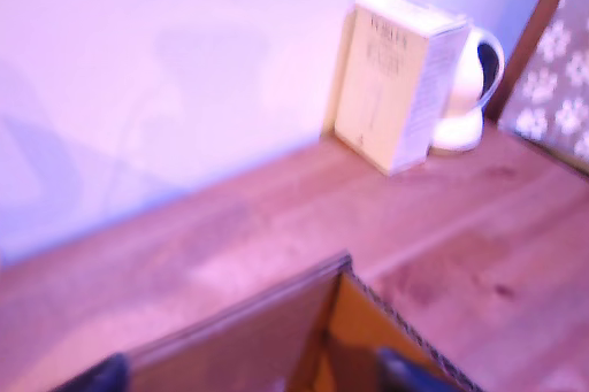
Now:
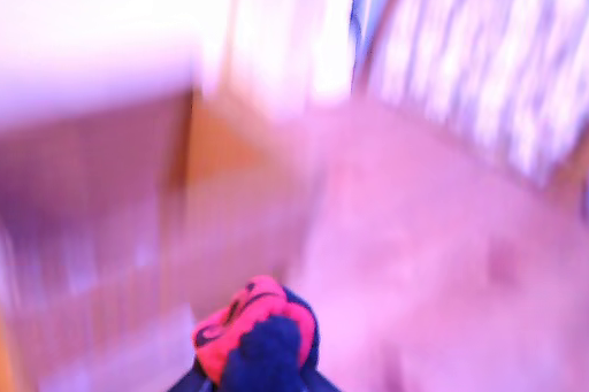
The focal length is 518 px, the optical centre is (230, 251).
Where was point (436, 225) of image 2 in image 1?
out of view
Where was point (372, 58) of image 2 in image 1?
[507, 85]
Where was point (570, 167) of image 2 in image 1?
out of view
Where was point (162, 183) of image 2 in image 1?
[297, 355]
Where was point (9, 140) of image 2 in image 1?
hidden
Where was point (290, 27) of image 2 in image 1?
[419, 76]
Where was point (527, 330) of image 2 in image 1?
out of view
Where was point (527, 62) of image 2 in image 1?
out of view
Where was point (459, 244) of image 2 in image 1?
out of view
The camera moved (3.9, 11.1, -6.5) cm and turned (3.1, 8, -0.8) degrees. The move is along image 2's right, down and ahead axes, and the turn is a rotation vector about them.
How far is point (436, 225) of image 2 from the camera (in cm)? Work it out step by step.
Match in image 1: out of view, so can't triangulate
Depth by eye ~ 51.8 cm
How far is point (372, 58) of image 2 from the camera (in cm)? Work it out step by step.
Match in image 1: (507, 85)
Lens distortion: small
With the camera's turn undone = (507, 85) rotated by (-3.1, -8, 0.8) degrees = (419, 128)
Parallax in y = 128 - 58 = 70 px
Pixels from centre = 128 - 251 = -123 px
Depth = (focal length * move down - pixels from centre * move ahead) / parallax = (518 * 11.1 - (-123) * (-6.5)) / 70 = (5749.8 - 799.5) / 70 = 4950.3 / 70 = 70.7 cm
